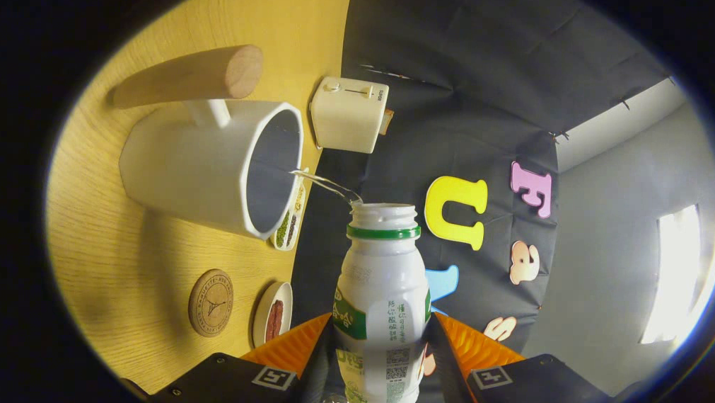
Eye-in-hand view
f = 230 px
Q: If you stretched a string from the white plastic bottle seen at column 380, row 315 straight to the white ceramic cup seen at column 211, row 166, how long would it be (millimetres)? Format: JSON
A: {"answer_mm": 108}
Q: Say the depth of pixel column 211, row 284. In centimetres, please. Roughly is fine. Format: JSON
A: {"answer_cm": 19}
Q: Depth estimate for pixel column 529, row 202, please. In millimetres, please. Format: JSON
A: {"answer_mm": 867}
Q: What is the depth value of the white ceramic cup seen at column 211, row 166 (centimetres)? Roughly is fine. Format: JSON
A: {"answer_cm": 8}
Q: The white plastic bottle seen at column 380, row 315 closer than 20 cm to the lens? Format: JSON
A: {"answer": true}
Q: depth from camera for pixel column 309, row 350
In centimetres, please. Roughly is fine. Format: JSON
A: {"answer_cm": 9}
